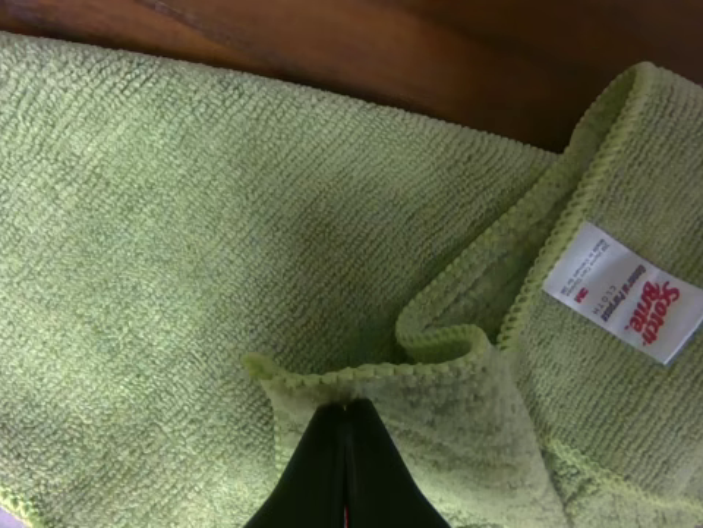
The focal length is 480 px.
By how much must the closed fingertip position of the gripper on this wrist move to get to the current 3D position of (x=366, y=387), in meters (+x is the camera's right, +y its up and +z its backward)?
(0.006, 0.008, -0.008)

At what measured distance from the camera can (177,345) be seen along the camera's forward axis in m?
0.115

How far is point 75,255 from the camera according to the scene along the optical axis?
4.23 inches

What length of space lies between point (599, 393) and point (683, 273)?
40 millimetres

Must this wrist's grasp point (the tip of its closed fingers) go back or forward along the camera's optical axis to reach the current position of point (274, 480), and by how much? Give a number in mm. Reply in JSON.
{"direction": "forward", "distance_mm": 28}

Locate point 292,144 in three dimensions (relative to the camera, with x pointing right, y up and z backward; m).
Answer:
(-0.014, 0.029, -0.115)

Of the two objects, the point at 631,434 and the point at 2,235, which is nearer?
the point at 2,235

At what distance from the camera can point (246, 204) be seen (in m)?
0.115

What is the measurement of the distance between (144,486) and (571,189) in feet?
0.443

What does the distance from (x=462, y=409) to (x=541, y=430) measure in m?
0.039

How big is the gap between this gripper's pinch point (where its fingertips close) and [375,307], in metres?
0.040

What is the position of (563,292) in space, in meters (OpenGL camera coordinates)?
(0.058, -0.008, -0.132)

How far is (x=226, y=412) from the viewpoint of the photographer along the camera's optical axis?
4.66 inches

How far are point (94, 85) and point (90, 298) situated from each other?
4.8cm

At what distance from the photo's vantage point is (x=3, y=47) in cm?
9.8

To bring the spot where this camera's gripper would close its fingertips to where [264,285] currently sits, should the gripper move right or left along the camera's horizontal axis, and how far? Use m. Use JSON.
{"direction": "left", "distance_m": 0.019}

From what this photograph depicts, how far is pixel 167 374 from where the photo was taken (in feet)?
0.378

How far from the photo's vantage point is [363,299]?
125 millimetres

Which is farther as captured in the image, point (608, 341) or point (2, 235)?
point (608, 341)

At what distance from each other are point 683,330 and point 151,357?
138 mm

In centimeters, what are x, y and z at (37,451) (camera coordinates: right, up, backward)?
(-7.4, -4.4, -11.0)

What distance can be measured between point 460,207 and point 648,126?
0.053 metres

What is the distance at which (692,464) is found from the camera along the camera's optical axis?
134 millimetres

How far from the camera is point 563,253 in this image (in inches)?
5.10
